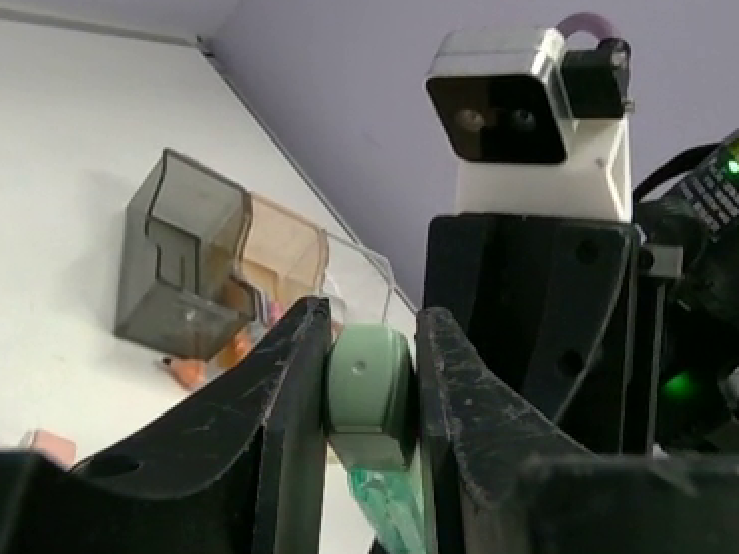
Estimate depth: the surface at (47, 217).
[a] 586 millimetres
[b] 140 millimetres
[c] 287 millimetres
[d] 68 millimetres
[a] 586 millimetres
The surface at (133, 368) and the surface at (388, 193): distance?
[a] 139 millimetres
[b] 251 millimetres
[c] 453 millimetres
[c] 453 millimetres
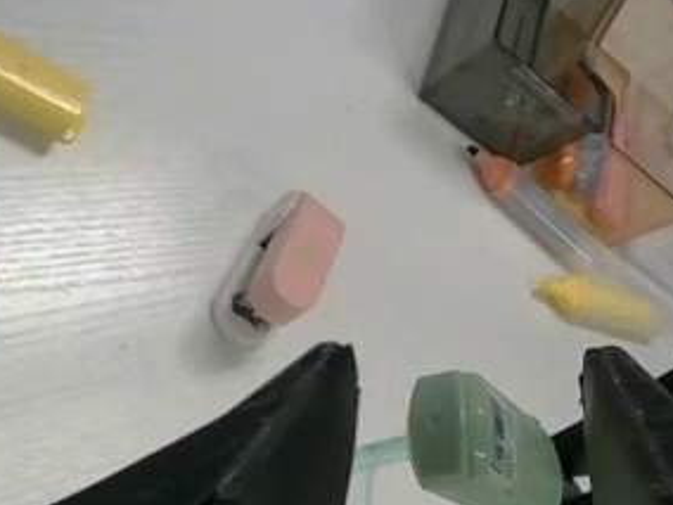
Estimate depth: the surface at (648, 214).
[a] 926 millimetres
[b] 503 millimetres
[b] 503 millimetres
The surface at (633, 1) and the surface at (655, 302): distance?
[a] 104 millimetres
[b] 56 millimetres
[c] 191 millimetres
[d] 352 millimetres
[c] 191 millimetres
